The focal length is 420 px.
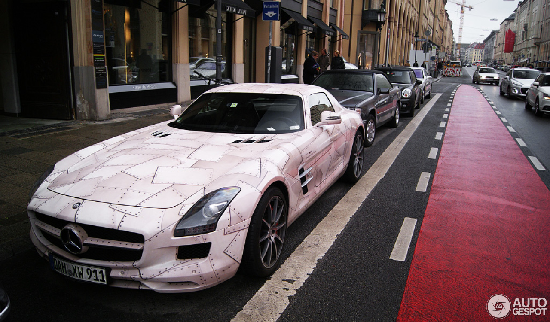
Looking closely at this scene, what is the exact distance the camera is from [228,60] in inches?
666

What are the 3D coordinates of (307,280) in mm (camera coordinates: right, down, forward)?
(254, 937, 3320)

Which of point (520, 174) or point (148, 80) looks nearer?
point (520, 174)

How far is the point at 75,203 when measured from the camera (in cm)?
287

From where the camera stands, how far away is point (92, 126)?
372 inches

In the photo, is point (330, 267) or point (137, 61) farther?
point (137, 61)

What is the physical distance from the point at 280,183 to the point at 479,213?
9.34ft

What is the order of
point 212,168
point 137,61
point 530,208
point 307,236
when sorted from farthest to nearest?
point 137,61
point 530,208
point 307,236
point 212,168

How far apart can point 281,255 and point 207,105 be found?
2033 mm

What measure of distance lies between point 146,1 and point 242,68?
513 cm

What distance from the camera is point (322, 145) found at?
4527 millimetres

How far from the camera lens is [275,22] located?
1916 centimetres

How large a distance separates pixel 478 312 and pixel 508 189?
3.65m

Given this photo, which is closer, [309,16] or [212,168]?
[212,168]

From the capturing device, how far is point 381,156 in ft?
26.7

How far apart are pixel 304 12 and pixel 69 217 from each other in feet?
70.6

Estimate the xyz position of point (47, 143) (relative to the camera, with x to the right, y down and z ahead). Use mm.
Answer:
(-4059, -319, 7578)

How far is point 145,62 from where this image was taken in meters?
12.7

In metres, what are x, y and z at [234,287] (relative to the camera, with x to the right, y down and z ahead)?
(-0.31, 0.96, 3.22)

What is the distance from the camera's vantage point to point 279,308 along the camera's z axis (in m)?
2.93

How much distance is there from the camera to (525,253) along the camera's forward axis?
3965 mm

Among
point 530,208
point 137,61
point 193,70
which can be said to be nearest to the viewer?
point 530,208

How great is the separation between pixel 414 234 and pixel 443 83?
38978 mm
